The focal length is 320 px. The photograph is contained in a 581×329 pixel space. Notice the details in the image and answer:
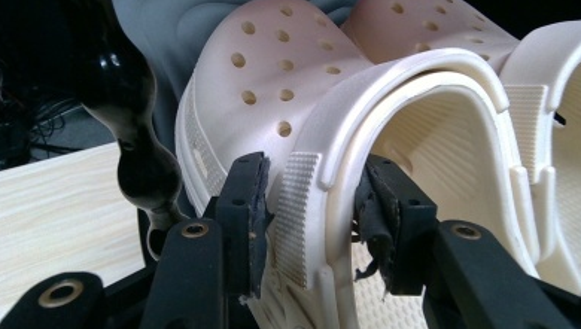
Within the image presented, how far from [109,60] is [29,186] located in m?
0.411

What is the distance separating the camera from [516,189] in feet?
0.327

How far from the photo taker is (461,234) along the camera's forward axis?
0.067m

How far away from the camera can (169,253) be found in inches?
2.40

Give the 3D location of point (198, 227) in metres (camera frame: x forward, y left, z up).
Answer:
(0.069, 0.020, -0.013)

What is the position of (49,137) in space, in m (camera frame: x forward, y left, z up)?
(1.477, 1.123, 0.126)

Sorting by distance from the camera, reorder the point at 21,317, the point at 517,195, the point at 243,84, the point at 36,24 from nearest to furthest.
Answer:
the point at 21,317
the point at 517,195
the point at 243,84
the point at 36,24

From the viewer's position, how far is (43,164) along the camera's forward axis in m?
0.399

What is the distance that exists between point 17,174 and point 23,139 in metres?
1.275

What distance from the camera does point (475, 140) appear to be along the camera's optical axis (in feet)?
0.325

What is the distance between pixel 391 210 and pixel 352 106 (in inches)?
1.02

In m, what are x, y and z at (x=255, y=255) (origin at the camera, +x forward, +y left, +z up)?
(0.076, 0.008, -0.021)

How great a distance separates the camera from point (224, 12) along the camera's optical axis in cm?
24.0

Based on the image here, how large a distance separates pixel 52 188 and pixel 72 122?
146.8 cm

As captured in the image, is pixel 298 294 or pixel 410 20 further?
pixel 410 20

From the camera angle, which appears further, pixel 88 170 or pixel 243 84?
pixel 88 170

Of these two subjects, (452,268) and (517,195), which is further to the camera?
(517,195)

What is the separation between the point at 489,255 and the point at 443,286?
0.012 m

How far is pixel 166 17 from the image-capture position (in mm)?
234

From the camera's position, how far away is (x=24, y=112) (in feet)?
4.848

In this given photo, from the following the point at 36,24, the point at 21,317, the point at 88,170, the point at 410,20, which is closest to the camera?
the point at 21,317

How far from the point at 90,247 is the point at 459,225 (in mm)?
337

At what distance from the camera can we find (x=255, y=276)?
7.6 cm
